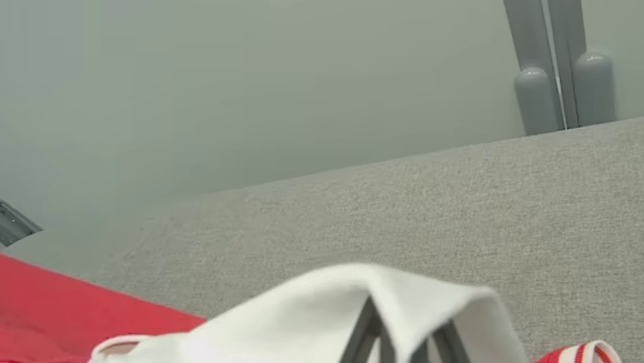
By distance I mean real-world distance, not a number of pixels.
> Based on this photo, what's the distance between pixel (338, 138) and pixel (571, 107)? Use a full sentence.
Between pixel (338, 138) and pixel (571, 107), the distance is 11.9 in.
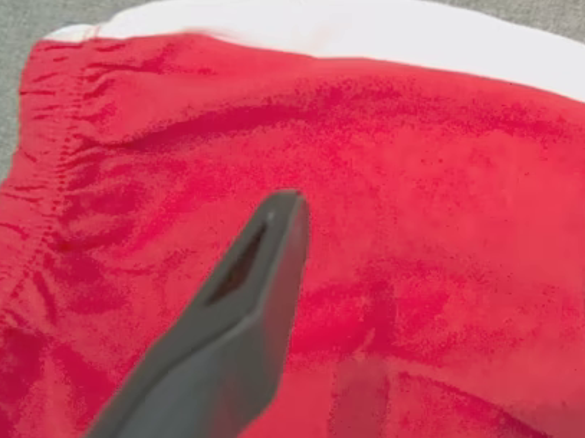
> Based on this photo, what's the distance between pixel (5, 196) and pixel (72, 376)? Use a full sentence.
Between pixel (5, 196) and pixel (72, 376), the distance is 1.8 in.
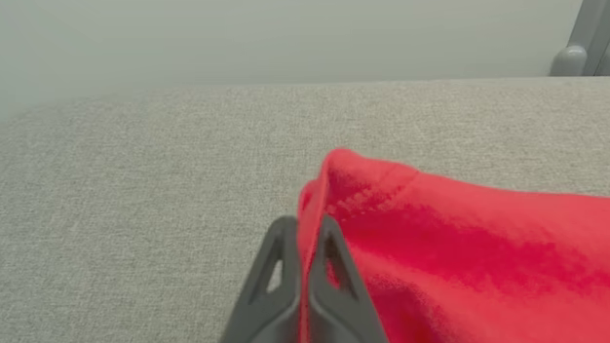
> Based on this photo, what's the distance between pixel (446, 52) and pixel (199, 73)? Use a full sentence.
Between pixel (446, 52) and pixel (199, 73), the distance is 13.2 in.
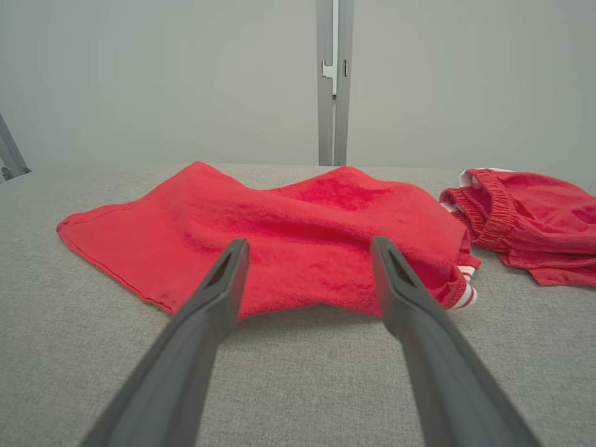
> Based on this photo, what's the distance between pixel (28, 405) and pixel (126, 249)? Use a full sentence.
Between pixel (28, 405) and pixel (126, 249), the distance is 5.9 in.
